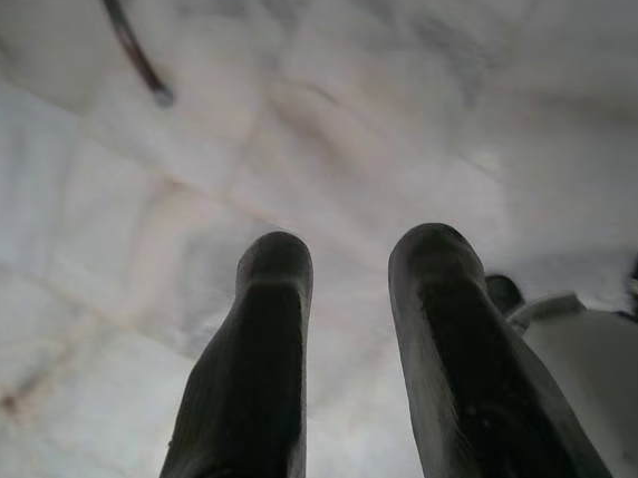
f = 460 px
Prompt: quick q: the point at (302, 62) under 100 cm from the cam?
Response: yes

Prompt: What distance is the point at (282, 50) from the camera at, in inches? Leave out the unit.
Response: 24.5

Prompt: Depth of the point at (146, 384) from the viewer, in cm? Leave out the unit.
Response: 70.5

